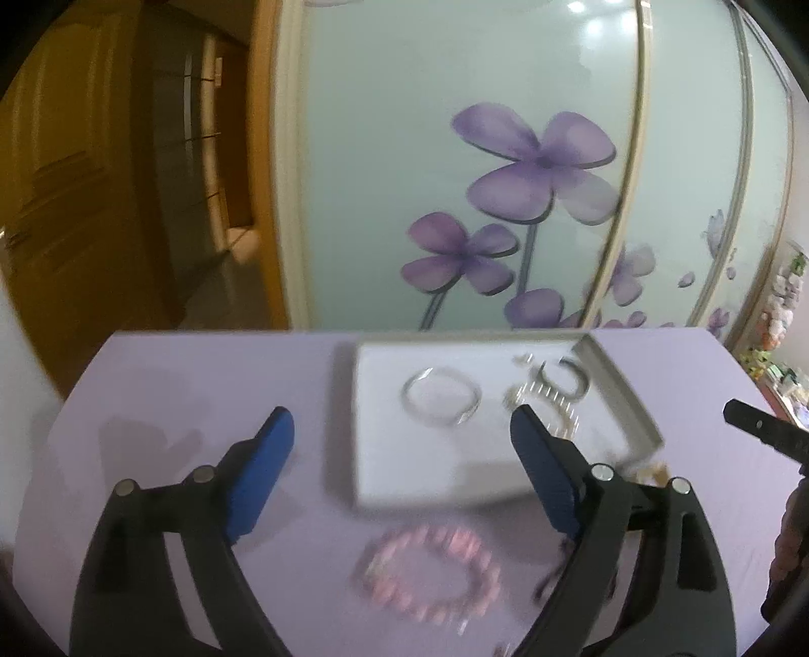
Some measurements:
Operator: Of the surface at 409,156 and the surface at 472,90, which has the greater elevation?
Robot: The surface at 472,90 is higher.
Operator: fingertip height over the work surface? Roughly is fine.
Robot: The drop is 0.13 meters.
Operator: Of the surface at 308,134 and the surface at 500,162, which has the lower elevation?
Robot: The surface at 500,162 is lower.
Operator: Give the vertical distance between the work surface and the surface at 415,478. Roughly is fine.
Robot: It's 0.00 meters up.
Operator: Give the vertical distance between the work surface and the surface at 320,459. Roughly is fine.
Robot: Its height is 0.00 meters.
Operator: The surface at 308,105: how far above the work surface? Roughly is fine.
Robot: Its height is 0.28 meters.
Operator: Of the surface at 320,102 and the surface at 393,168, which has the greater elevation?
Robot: It's the surface at 320,102.
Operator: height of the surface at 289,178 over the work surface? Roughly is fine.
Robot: Its height is 0.13 meters.
